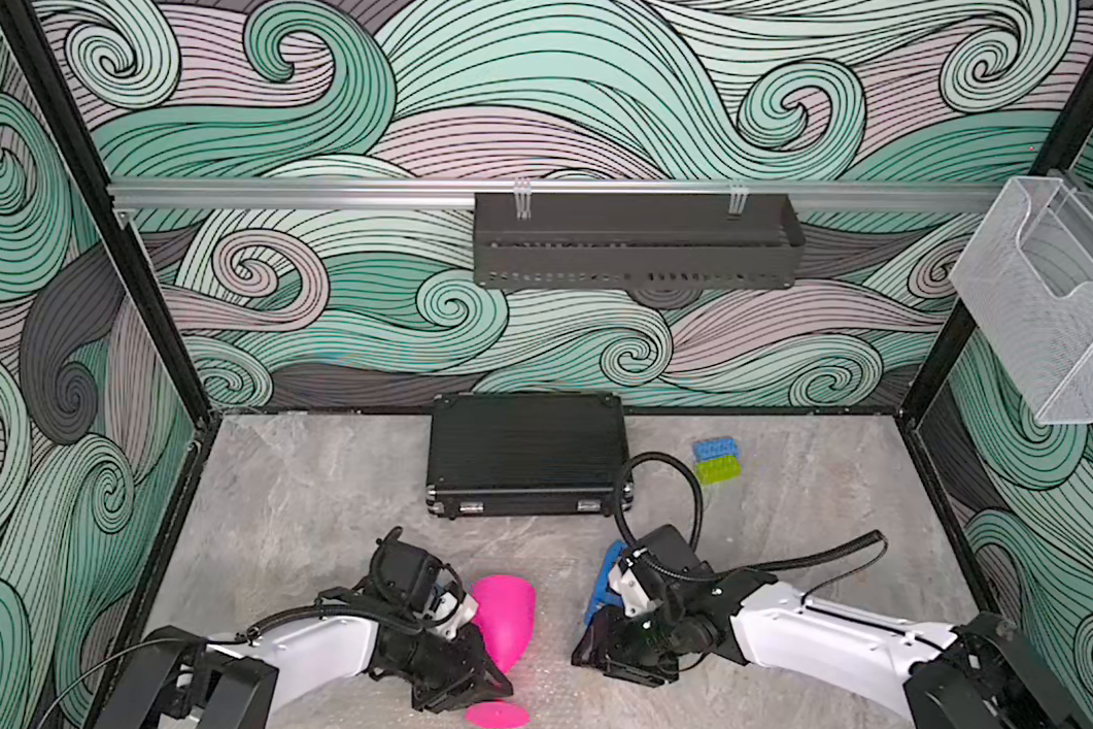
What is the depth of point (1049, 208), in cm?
91.9
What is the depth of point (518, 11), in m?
0.83
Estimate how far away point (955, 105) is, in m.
0.90
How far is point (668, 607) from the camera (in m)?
0.77
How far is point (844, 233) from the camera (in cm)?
104.0
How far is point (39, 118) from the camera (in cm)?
87.9
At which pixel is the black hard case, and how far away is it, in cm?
(542, 440), 120.3 cm
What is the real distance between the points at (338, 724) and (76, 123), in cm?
78.6
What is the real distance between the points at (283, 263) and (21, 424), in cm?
40.6
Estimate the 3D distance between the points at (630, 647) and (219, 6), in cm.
82.9
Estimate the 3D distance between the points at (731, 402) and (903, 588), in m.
0.41
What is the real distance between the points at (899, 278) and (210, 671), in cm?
105.4
